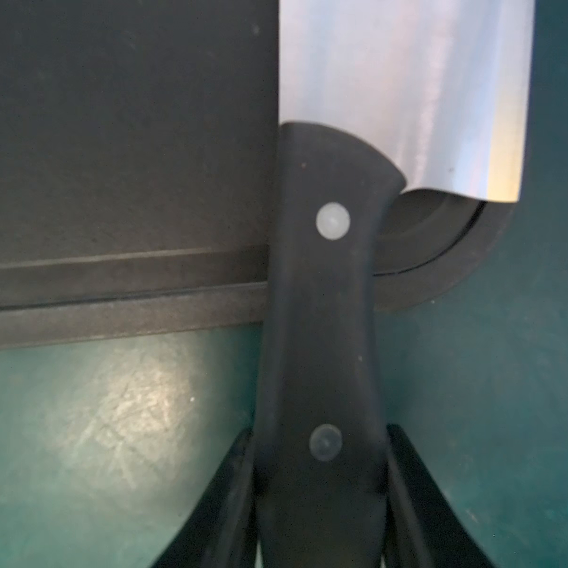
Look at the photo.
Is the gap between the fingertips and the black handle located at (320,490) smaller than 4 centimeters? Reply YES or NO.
YES
